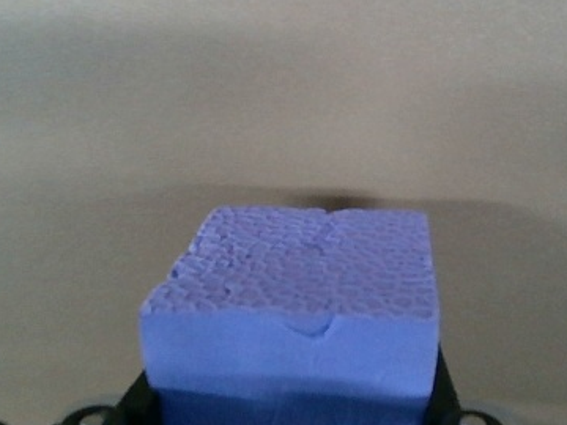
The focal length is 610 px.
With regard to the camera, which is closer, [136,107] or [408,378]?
[408,378]

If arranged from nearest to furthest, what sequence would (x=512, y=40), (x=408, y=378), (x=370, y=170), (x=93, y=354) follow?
(x=408, y=378)
(x=512, y=40)
(x=370, y=170)
(x=93, y=354)

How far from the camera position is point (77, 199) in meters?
0.219

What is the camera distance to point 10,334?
0.793 feet

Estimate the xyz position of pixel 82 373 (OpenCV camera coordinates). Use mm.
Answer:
(-75, 60, 243)

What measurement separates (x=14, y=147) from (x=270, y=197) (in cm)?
8.9

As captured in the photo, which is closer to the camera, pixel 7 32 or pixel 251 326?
pixel 251 326

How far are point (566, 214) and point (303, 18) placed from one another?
107 millimetres

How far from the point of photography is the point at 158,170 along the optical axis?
0.693 ft

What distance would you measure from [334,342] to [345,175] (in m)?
0.090

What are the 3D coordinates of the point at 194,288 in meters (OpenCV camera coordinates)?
(-0.018, 0.016, 0.133)

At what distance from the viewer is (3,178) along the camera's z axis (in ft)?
0.724

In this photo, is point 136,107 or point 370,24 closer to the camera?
point 370,24

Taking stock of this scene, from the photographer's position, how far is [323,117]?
0.197 m

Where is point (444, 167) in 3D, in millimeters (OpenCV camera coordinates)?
(53, -15, 196)

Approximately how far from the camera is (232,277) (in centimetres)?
13.6

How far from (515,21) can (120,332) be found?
0.175 m

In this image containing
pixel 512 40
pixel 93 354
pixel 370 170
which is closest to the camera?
pixel 512 40

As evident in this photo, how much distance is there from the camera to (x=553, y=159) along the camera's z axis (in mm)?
190

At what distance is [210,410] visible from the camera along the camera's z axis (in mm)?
131

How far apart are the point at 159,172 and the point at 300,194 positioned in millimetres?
48

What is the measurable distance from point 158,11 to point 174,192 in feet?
0.198

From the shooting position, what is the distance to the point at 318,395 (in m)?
0.125
